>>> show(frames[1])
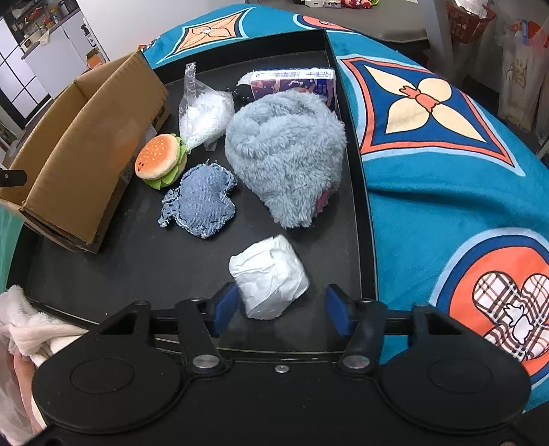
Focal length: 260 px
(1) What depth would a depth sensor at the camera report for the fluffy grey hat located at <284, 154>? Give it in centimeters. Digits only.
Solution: 14
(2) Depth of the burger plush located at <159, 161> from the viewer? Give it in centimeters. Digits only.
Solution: 19
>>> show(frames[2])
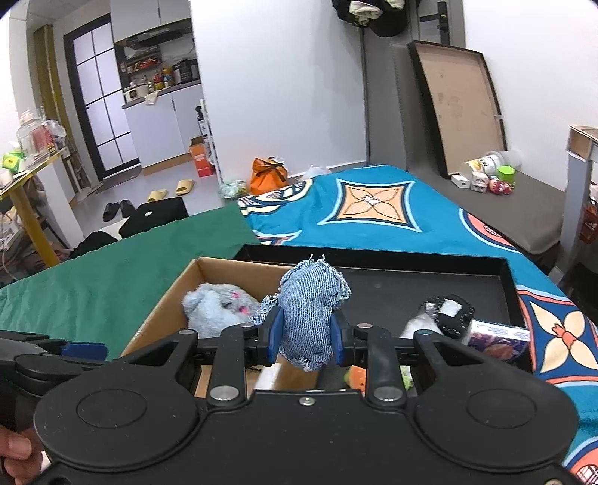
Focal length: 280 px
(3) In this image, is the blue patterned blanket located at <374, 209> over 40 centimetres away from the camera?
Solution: Yes
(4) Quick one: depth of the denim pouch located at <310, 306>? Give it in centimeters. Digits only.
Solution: 12
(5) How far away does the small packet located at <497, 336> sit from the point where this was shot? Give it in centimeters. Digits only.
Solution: 21
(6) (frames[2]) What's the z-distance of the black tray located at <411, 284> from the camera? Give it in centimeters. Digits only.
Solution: 35
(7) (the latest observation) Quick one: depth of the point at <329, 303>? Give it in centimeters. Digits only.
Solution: 13
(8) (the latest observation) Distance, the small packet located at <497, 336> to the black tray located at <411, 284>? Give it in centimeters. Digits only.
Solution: 15
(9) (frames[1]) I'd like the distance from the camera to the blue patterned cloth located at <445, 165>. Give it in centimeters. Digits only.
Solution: 18
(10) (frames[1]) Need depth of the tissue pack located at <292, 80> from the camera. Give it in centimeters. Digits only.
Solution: 18
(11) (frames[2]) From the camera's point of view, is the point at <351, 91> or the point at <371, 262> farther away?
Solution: point at <351, 91>
